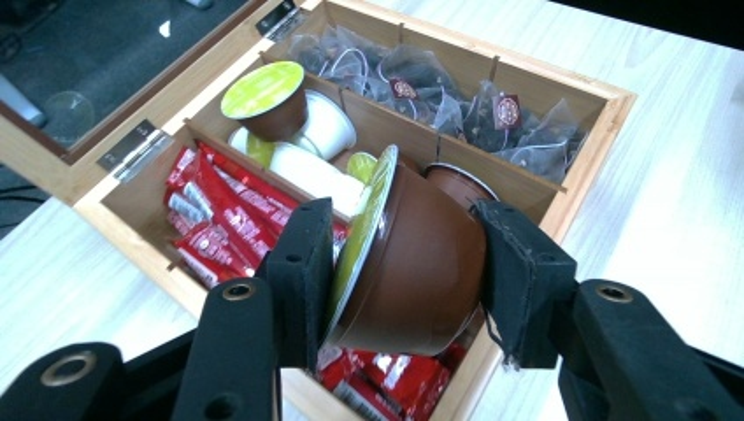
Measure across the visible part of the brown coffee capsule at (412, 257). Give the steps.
Real size ≈ 4.0 cm
Edges: (393, 354), (428, 182)
Apparent size = sqrt((428 - 393)^2 + (354 - 182)^2) = 176 px
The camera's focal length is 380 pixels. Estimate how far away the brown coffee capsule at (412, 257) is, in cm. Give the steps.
Depth = focal length * real size / apparent size = 380 * 4.0 / 176 = 8.6 cm
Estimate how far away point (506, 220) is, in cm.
9.2
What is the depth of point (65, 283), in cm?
27.5
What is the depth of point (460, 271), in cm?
8.4
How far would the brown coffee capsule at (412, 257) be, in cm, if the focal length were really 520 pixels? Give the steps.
Depth = focal length * real size / apparent size = 520 * 4.0 / 176 = 11.8 cm
